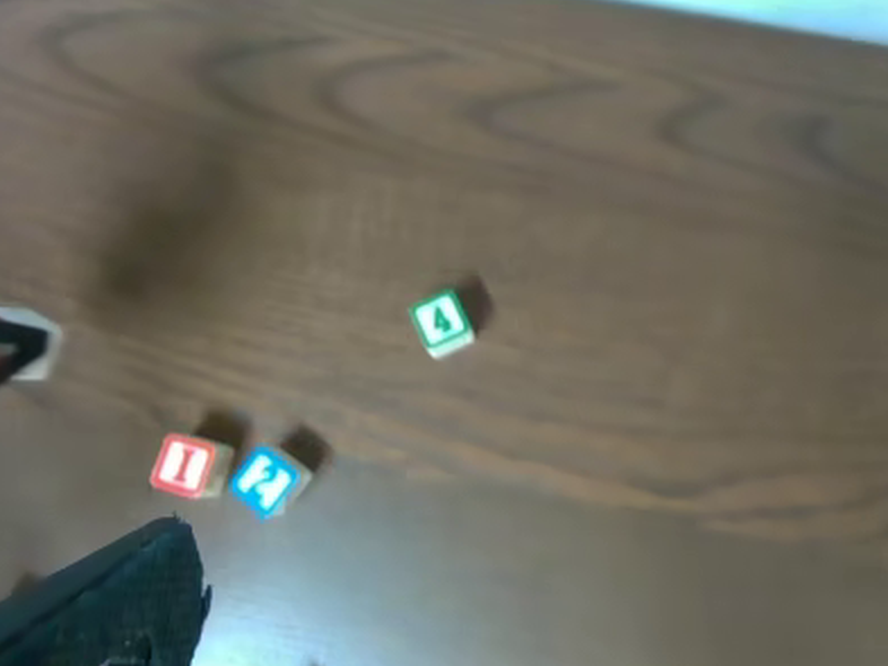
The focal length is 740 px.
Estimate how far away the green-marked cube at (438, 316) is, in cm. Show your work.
Real size: about 3.6 cm
Edge pixels: (429, 298), (455, 350)
Size in the image = sqrt((455 - 429)^2 + (350 - 298)^2) = 58 px
Distance from the camera = focal length * real size / size in the image = 740 * 3.6 / 58 = 45.9 cm
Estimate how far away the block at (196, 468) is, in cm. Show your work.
Real size: about 3.9 cm
Edge pixels: (159, 456), (226, 478)
Size in the image = sqrt((226 - 159)^2 + (478 - 456)^2) = 71 px
Distance from the camera = focal length * real size / size in the image = 740 * 3.9 / 71 = 40.6 cm
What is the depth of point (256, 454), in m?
0.424
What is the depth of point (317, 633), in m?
0.430
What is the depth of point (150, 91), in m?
0.508
